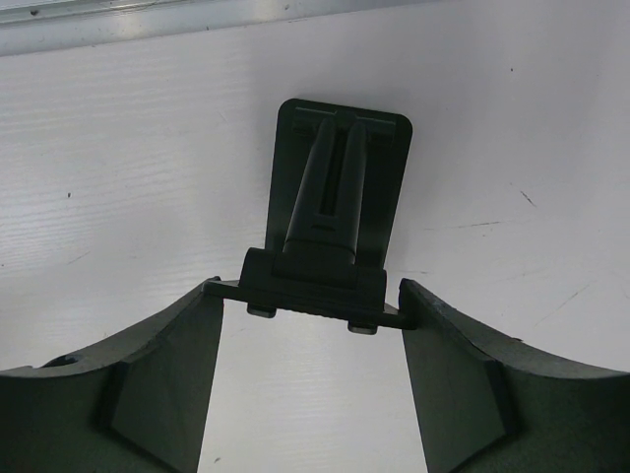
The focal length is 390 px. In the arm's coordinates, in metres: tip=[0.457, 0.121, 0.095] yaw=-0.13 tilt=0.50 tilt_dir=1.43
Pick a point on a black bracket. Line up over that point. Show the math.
Black bracket: at (340, 177)
Going straight down, the gripper lands at: (312, 287)
Offset right in the picture ≈ 0.011 m
Offset up in the picture ≈ 0.037 m
Picture right, in the arm's axes = (cos(yaw), sin(yaw)) = (cos(-0.13), sin(-0.13)) = (0.992, -0.130)
Picture up, in the arm's axes = (-sin(yaw), cos(yaw)) = (0.130, 0.992)
Move = offset right × picture right + offset up × picture up = 0.011 × (0.992, -0.130) + 0.037 × (0.130, 0.992) = (0.016, 0.035) m
New position = tip + move = (0.457, 0.121) + (0.016, 0.035) = (0.473, 0.156) m
Length of the move = √(0.016² + 0.035²) = 0.038 m
Lined up before moving (within 0.02 m)? 0.038 ≥ 0.02, so no
